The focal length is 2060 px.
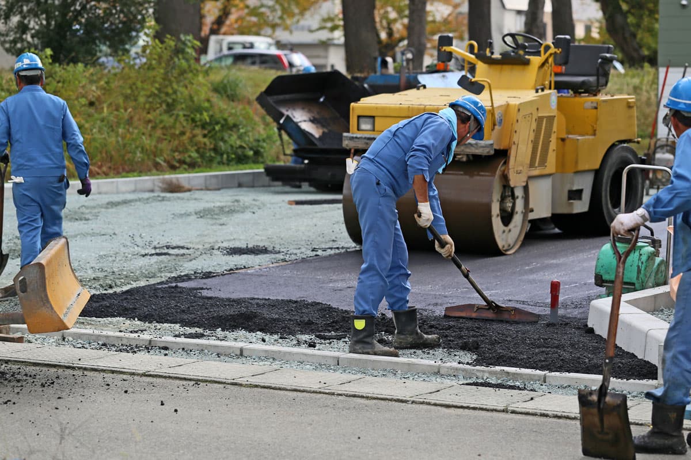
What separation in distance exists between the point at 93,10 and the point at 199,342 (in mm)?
31426

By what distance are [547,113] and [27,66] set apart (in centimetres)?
710

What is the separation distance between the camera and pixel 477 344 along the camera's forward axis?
43.0 ft

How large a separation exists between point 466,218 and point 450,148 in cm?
658

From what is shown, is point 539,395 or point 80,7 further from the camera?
point 80,7

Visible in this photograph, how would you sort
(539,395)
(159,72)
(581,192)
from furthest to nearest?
(159,72), (581,192), (539,395)

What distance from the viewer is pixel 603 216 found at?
23.5m

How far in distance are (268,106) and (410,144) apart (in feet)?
57.9

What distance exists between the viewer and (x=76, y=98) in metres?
36.9

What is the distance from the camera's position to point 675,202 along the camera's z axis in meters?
8.90

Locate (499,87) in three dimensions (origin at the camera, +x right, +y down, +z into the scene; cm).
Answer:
(165, -153, 2206)

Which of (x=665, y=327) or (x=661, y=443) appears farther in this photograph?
(x=665, y=327)

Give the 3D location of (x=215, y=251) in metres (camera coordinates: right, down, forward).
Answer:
(-1.34, 0.23, 21.32)

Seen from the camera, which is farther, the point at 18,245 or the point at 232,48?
the point at 232,48

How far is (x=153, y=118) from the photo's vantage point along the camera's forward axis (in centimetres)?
3716

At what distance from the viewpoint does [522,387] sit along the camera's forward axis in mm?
11365

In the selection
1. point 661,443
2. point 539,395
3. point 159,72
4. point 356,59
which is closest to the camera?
point 661,443

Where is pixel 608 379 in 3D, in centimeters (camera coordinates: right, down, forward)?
(115, 65, 899)

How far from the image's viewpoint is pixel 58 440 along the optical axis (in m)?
9.46

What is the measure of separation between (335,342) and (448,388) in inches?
98.4

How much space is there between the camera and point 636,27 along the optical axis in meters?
79.6

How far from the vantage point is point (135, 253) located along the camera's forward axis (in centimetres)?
2094

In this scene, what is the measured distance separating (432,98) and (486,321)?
20.5 feet
